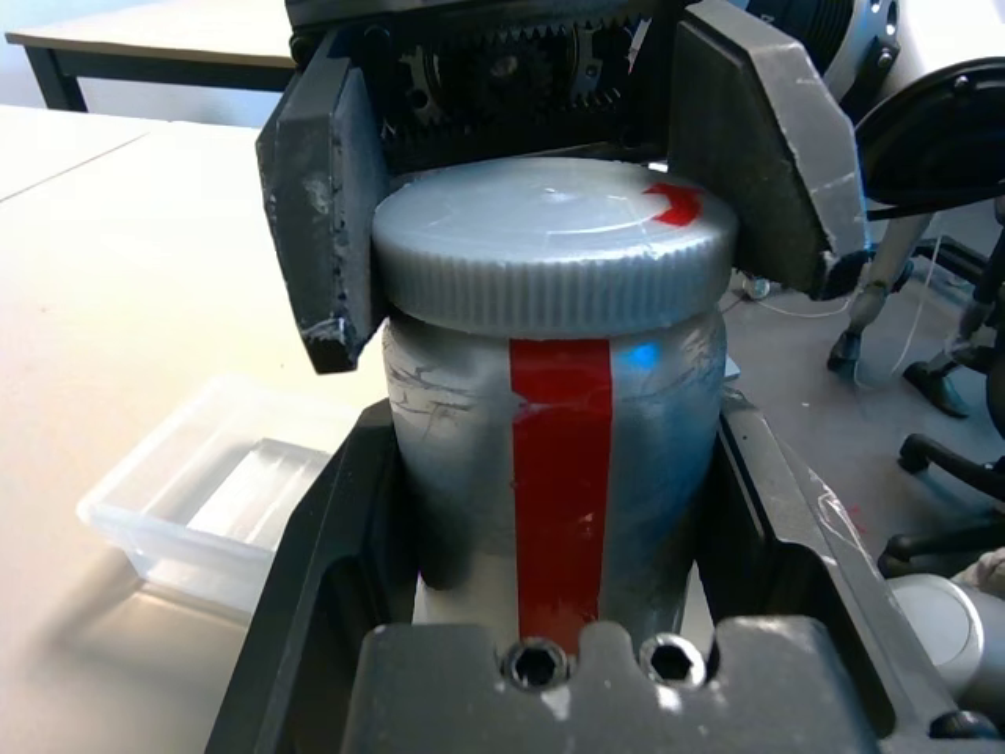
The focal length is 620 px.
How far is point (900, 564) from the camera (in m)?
1.13
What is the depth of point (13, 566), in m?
0.25
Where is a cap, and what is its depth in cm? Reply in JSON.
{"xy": [525, 247], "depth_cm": 8.0}
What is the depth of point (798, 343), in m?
1.82
